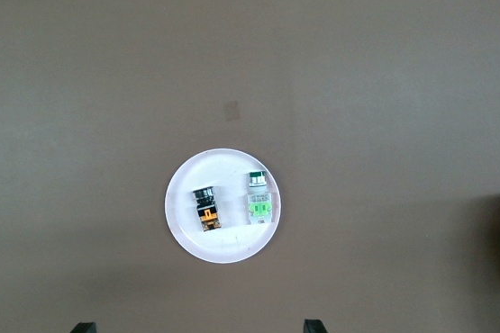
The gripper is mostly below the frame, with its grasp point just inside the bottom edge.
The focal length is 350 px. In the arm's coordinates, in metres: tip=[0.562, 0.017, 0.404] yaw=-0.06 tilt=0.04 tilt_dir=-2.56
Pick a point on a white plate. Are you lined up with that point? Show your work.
White plate: pixel (222, 168)
Where the gripper would land: (227, 206)
Error right in the picture: about -0.006 m
Error up in the picture: about 0.062 m
Picture right, in the arm's axes = (cos(yaw), sin(yaw)) = (cos(-0.06), sin(-0.06)) = (0.998, -0.060)
Picture up, in the arm's axes = (-sin(yaw), cos(yaw)) = (0.060, 0.998)
Move = error right * picture right + error up * picture up = -0.006 * (0.998, -0.060) + 0.062 * (0.060, 0.998) = (-0.002, 0.062) m
Target = tip + move = (0.562, 0.017) + (-0.002, 0.062) = (0.560, 0.079) m
Length of the move = sqrt((-0.002)^2 + 0.062^2) = 0.062 m
Lined up (within 0.02 m)? 0.062 >= 0.02, so no
